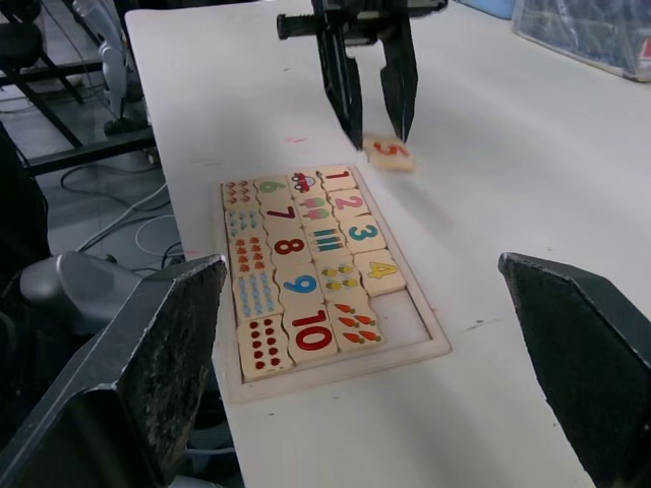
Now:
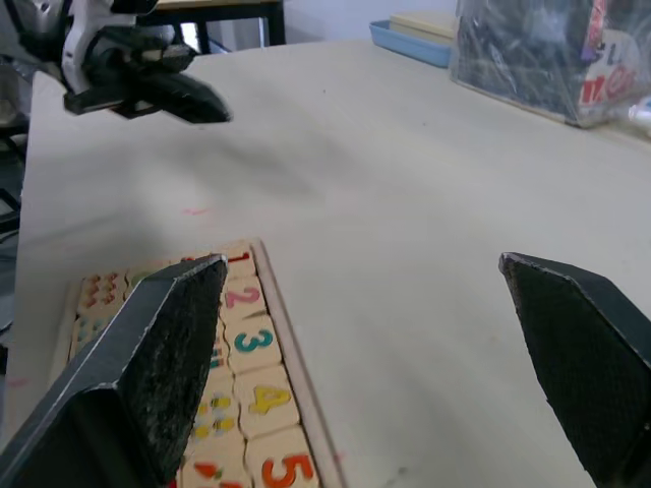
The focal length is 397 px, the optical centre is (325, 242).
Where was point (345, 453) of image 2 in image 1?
[438, 306]
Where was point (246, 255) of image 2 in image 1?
[346, 173]
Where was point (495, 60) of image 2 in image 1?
[560, 12]
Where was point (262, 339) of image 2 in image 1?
[370, 231]
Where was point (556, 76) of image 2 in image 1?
[621, 30]
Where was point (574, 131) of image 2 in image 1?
[631, 84]
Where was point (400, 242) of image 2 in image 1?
[470, 171]
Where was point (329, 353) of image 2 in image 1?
[420, 245]
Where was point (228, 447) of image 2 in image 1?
[356, 297]
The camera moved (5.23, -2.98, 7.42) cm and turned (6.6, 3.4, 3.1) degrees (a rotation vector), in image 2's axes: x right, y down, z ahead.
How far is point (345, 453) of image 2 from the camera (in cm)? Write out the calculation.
Match in image 1: (438, 306)
Lens distortion: small
Corrected for the turn = (438, 306) rotated by (-6.6, -3.4, -3.1) degrees = (420, 347)
Disparity in y = 347 - 453 = -106 px
Pixels from centre = 347 - 242 = 105 px
Depth = (focal length * move down - pixels from centre * move ahead) / disparity = (397 * (-2.98) - 105 * 7.42) / (-106) = (-1183.06 - 779.1) / (-106) = -1962.16 / (-106) = 18.5 cm
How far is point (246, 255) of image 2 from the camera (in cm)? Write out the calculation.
Match in image 1: (346, 173)
Lens distortion: small
Corrected for the turn = (346, 173) rotated by (-6.6, -3.4, -3.1) degrees = (320, 219)
Disparity in x = 320 - 246 = 74 px
Pixels from centre = 320 - 325 = -5 px
Depth = (focal length * move right - pixels from centre * move ahead) / disparity = (397 * 5.23 - (-5) * 7.42) / 74 = (2076.31 - (-37.1)) / 74 = 2113.41 / 74 = 28.6 cm
